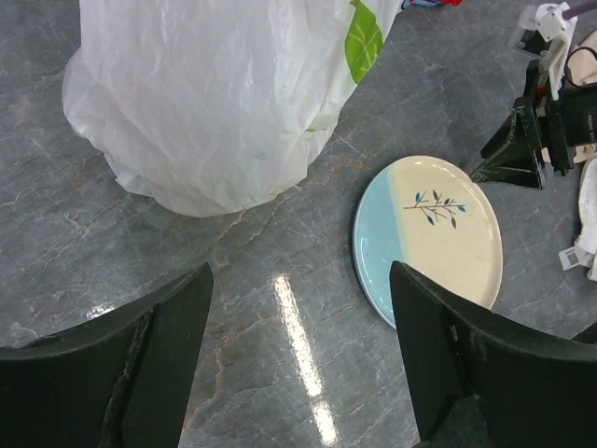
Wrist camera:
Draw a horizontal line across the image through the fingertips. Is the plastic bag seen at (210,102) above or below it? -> The plastic bag seen at (210,102) appears above the fingertips in the image.
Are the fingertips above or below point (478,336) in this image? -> The fingertips appear above point (478,336) in the image.
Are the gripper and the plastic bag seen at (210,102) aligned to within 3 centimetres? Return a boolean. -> false
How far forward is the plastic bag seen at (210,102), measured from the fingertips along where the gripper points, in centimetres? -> Estimated 10.4 centimetres.
